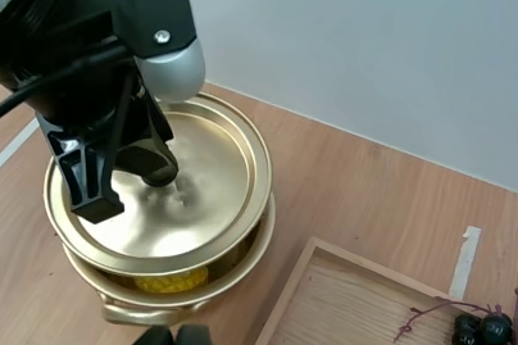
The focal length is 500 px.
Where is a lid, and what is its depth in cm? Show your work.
Position in the image: (180, 226)
Endpoints: (66, 245), (263, 142)
Span in the image = sqrt((263 - 66)^2 + (245 - 142)^2) = 222 px
Physical span: about 16.3 cm
Depth = focal length * physical span / span in the image = 500 * 16.3 / 222 = 36.7 cm
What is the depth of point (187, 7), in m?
0.218
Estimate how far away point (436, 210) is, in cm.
46.9
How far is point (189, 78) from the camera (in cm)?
22.2
